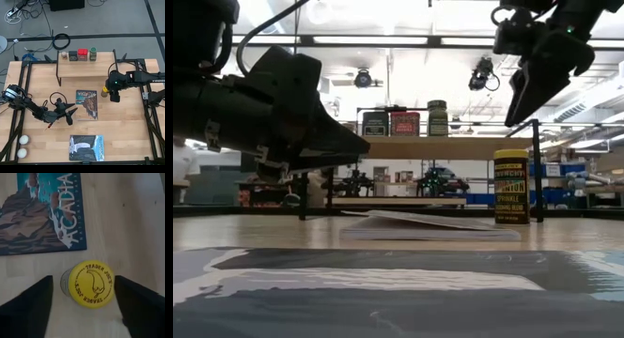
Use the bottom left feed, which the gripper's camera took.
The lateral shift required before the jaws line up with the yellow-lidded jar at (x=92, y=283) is 1.1 cm right.
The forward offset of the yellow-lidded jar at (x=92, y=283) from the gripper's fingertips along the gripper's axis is 2.8 cm.
